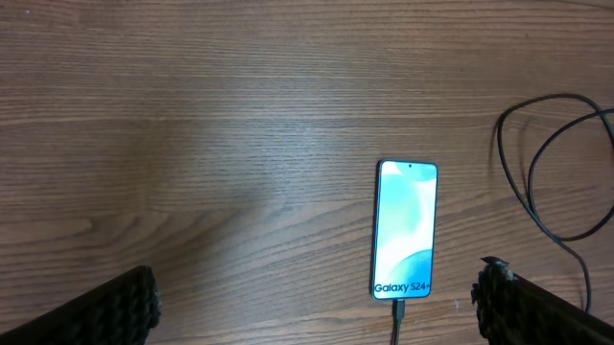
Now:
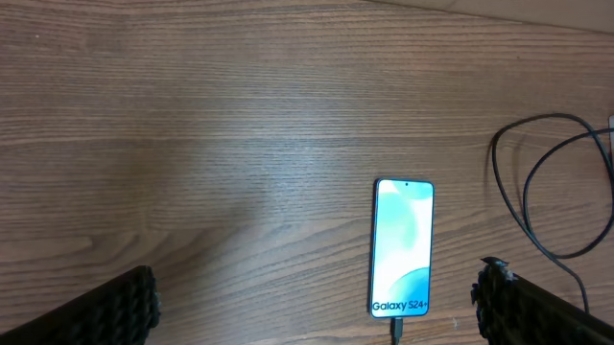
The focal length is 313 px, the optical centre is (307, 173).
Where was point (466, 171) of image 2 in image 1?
[471, 152]
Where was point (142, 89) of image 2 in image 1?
[138, 68]
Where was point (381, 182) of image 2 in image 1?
[384, 164]
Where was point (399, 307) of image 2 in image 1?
[401, 288]
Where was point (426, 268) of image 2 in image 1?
[429, 251]
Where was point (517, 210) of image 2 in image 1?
[522, 192]
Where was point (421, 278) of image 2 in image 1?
[424, 260]
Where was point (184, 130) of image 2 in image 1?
[183, 110]
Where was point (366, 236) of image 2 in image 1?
[369, 218]
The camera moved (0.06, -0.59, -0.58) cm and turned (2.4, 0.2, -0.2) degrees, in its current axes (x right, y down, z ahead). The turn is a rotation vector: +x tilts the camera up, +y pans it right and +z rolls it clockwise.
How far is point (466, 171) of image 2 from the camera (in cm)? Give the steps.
In image 1: (471, 152)
Lens distortion: small
Corrected for the turn = (471, 152) rotated by (-2.4, -0.2, 0.2) degrees = (469, 166)
Disparity in y = 166 - 171 = -5 px, too small to triangulate
Estimated depth ≈ 39.5 cm
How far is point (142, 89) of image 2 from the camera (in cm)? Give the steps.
In image 1: (138, 68)
Lens distortion: small
Corrected for the turn = (138, 68) rotated by (-2.4, -0.2, 0.2) degrees = (139, 82)
Disparity in y = 82 - 89 = -7 px, too small to triangulate
Estimated depth ≈ 29.8 cm
